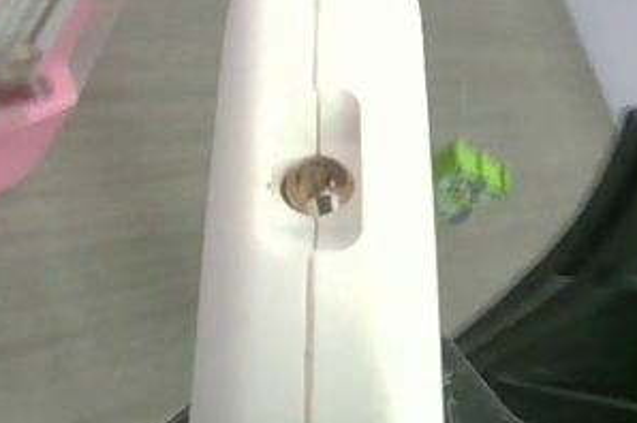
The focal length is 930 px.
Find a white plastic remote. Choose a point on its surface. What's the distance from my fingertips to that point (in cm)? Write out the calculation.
Where the fingertips would meet: pixel (350, 351), depth ~ 14.9 cm
White plastic remote: pixel (315, 415), depth ~ 5.8 cm
Ahead = object depth - fingertip depth = 5.8 - 14.9 = -9.1 cm
Right of the fingertips ~ 0.0 cm
Down from the fingertips ~ -0.7 cm
Straight-line distance = sqrt(ahead**2 + right**2 + down**2) = sqrt((-9.1)**2 + 0.0**2 + (-0.7)**2) = 9.1 cm
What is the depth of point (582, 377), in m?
0.271
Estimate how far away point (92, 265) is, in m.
0.425
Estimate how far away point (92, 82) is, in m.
0.465
